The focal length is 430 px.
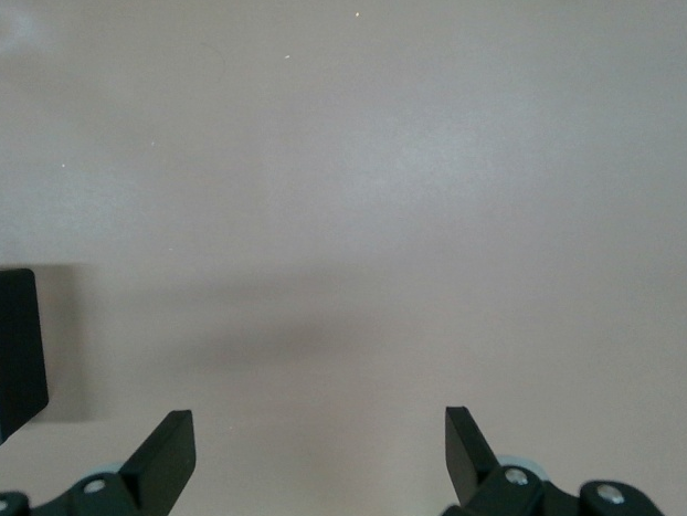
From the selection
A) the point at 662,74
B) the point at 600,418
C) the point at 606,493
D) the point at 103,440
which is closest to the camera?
the point at 606,493

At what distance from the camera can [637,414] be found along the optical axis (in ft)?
2.10

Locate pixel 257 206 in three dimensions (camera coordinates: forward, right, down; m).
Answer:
(0.625, -0.125, -0.076)

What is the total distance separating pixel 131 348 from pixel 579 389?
2.260 ft

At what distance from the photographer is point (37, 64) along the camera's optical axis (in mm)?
613

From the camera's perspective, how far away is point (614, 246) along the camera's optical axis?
60.9 cm

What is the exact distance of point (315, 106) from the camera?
0.60 metres

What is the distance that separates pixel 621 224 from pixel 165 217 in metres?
0.66

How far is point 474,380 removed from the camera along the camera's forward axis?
0.64 m

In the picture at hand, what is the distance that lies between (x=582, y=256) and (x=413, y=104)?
32.8 centimetres

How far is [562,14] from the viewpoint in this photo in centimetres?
57.2

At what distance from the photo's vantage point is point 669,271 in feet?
2.00

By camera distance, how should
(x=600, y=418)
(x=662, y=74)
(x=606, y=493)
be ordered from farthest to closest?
(x=600, y=418) → (x=662, y=74) → (x=606, y=493)

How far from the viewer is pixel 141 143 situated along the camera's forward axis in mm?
621

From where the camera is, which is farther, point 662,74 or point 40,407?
point 40,407

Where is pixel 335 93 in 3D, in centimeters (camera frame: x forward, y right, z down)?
(60.0, -1.2, -23.1)

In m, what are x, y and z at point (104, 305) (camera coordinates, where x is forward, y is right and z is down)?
(0.655, -0.367, 0.073)

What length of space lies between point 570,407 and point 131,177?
743mm

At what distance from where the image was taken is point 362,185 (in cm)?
61.5

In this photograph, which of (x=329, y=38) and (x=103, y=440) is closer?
(x=329, y=38)

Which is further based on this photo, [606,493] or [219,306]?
[219,306]

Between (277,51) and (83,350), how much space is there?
1.773ft

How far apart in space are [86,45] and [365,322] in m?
0.56
